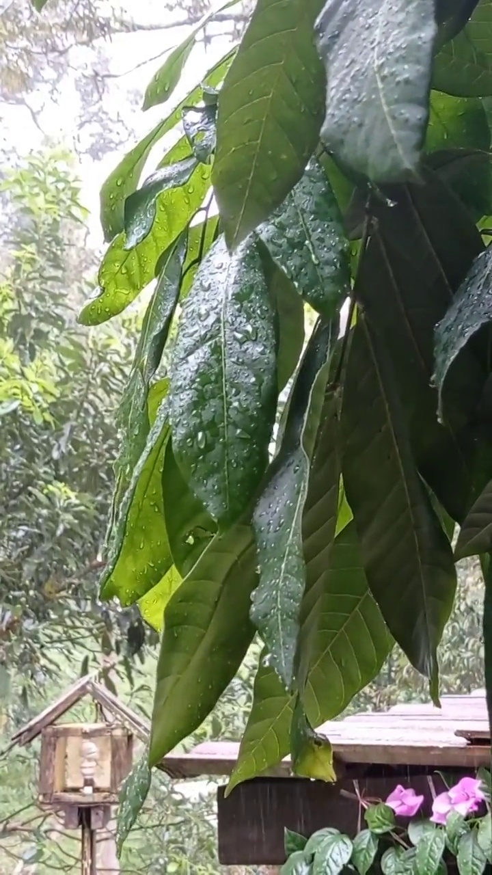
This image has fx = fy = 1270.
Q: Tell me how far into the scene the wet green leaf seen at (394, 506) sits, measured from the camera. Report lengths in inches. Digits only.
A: 41.9
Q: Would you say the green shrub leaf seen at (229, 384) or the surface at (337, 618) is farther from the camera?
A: surface at (337, 618)
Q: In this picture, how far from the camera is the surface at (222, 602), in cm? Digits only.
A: 106.8
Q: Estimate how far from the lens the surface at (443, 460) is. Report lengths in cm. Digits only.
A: 107.9
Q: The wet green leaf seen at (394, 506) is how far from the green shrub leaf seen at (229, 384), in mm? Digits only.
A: 194
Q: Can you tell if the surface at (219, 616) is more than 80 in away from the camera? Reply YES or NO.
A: NO
